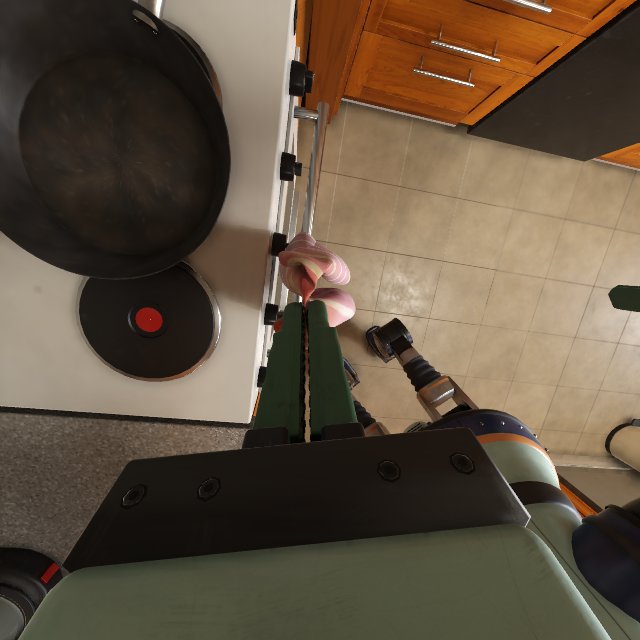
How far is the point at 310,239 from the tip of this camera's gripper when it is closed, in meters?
0.209

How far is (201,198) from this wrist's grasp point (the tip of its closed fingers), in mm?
267

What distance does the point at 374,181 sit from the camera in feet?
3.987

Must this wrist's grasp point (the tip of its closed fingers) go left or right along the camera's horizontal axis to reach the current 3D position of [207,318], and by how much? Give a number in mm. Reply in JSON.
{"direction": "left", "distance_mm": 153}

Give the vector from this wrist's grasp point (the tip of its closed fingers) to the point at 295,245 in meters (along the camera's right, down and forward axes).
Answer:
(-0.020, -0.082, 0.133)

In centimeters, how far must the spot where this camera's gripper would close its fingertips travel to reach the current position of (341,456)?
11.7

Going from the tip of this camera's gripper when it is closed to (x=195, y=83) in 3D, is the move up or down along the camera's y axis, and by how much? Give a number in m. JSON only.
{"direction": "up", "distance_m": 0.256}

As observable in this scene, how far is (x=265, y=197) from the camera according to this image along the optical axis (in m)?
0.352

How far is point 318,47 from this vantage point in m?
0.748

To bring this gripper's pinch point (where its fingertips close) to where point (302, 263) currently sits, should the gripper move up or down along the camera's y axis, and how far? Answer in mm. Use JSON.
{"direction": "up", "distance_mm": 30}

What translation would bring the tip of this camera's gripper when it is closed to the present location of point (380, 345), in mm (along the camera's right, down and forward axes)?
(231, 98, 781)

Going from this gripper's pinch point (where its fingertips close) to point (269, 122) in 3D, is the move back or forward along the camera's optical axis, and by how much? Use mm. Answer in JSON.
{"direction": "forward", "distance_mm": 166}

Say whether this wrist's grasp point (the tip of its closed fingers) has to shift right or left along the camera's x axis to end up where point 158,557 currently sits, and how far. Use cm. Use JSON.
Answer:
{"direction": "left", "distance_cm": 1.8}

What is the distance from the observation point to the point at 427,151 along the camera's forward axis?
1.209 meters

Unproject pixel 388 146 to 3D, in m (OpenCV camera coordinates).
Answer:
(0.315, -0.798, 1.188)

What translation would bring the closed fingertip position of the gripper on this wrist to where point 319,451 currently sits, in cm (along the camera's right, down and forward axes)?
(0.9, 3.4, -11.0)

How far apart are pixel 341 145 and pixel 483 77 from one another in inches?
21.57

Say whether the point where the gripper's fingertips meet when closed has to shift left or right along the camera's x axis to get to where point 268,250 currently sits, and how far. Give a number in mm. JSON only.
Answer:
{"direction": "left", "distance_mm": 66}

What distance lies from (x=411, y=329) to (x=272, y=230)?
1.168 meters

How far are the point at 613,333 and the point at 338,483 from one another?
228.2cm
